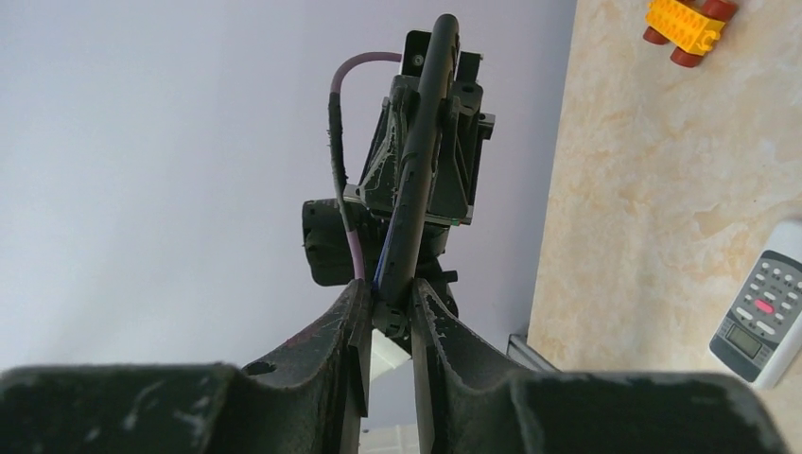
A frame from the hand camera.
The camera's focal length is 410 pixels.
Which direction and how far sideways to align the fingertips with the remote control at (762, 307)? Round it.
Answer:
11 inches right.
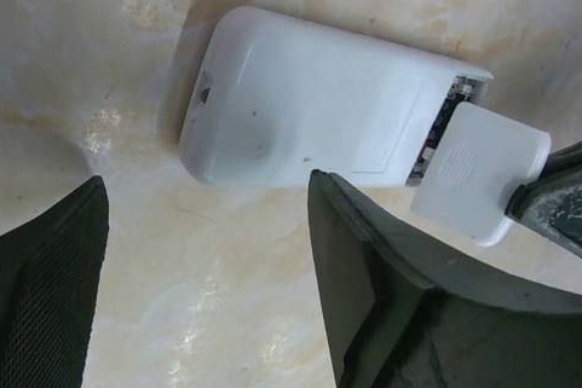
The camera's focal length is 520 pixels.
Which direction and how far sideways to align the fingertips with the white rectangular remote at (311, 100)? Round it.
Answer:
1 inch right.
